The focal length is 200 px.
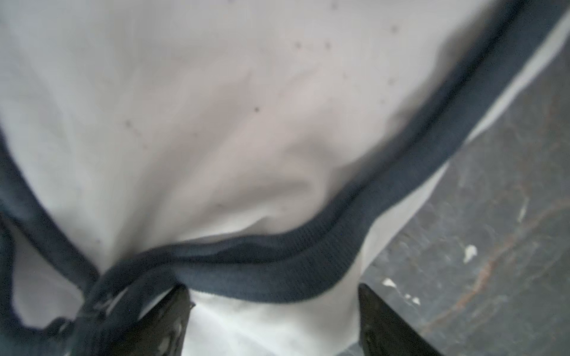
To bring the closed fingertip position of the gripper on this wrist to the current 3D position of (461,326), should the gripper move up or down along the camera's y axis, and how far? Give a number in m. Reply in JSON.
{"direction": "down", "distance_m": 0.038}

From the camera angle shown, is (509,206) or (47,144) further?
(509,206)

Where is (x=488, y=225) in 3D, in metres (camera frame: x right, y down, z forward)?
(0.114, 0.023, 0.106)

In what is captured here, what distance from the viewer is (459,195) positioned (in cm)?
9.8

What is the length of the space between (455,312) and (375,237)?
0.276 ft

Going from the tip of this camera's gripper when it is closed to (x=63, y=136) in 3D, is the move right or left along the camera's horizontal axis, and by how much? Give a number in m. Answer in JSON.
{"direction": "left", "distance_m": 0.079}

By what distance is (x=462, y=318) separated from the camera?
12.5 centimetres

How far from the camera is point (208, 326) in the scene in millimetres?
101

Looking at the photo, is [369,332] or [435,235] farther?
[435,235]

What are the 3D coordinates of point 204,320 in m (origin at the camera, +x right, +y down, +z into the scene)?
(-0.034, 0.067, 0.100)

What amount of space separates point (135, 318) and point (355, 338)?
0.104 m

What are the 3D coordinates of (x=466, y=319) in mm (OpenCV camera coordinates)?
(122, 84, 126)

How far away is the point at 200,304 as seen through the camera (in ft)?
0.310

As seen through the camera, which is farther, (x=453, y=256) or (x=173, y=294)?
(x=453, y=256)

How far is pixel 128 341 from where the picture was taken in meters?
0.062

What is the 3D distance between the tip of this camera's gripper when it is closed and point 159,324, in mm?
46

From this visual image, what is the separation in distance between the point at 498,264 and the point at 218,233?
15.8 centimetres

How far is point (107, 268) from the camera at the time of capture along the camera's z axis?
9.1 cm

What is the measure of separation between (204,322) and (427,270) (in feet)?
0.401

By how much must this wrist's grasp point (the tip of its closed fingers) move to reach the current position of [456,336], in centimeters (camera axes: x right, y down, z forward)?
(12.1, 4.6, 3.6)

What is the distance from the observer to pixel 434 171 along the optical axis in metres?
0.088

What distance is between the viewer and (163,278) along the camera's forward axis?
8.7cm

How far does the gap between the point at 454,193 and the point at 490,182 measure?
1.9 cm

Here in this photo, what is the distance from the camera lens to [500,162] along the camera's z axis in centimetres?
9.5
